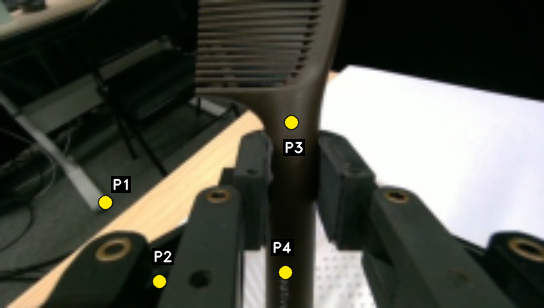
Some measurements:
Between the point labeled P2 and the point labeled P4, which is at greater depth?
The point labeled P4.
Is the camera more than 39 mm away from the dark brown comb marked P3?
Yes.
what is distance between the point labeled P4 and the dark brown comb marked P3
56 mm.
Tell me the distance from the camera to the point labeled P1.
1260 mm.
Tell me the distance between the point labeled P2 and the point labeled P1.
1414 mm.
